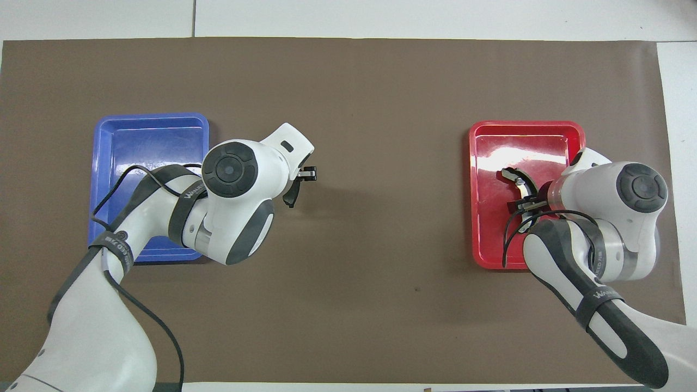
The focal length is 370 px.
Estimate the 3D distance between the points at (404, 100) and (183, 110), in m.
0.522
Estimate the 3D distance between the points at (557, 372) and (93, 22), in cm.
135.6
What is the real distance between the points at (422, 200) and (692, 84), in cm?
70.3
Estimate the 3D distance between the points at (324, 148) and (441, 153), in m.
0.273
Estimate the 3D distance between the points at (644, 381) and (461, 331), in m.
0.427
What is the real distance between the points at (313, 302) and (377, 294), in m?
0.144
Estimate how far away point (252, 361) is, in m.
0.814
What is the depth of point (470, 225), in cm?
85.0
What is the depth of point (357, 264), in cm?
84.1
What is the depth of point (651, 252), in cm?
52.3
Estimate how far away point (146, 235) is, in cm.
48.9
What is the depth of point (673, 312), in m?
0.822
